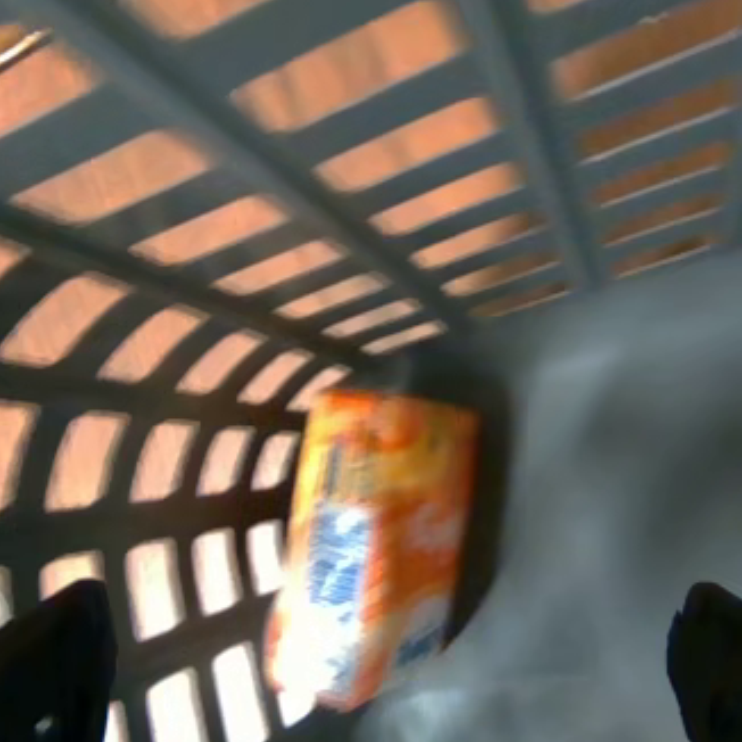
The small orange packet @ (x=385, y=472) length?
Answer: 0.076 m
